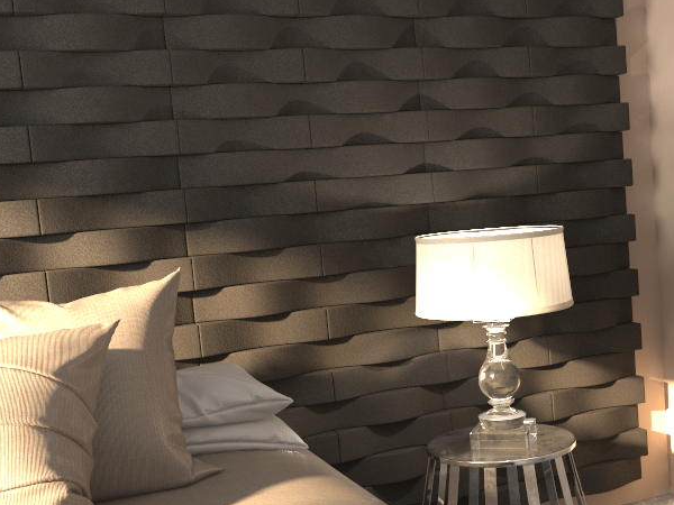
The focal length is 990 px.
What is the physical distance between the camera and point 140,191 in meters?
2.91

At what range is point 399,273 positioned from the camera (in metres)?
3.18

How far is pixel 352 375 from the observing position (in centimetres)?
314

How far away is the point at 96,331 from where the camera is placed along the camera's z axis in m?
2.12

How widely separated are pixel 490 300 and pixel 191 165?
98cm

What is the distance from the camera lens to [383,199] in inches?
125

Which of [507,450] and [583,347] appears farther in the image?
[583,347]

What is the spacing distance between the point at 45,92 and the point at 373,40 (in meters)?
0.98

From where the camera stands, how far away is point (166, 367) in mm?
2333

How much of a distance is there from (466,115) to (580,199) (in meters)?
0.51

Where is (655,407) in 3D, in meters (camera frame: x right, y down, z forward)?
(1.21, 0.59, 3.65)

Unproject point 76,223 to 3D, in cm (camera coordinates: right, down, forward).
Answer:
(-72, -8, 285)

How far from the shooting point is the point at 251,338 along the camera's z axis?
120 inches

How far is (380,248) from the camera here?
10.5 feet

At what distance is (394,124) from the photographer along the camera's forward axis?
3.18 meters

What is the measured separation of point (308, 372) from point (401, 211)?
59 cm

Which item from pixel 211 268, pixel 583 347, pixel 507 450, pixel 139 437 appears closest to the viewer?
pixel 139 437

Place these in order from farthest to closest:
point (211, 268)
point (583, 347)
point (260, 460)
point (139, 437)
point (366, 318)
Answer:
point (583, 347) > point (366, 318) > point (211, 268) > point (260, 460) > point (139, 437)

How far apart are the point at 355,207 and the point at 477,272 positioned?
618 mm

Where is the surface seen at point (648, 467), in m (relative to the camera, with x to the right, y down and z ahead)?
(1.19, 0.82, 3.65)

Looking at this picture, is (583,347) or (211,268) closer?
(211,268)

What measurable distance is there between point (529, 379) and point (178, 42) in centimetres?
160
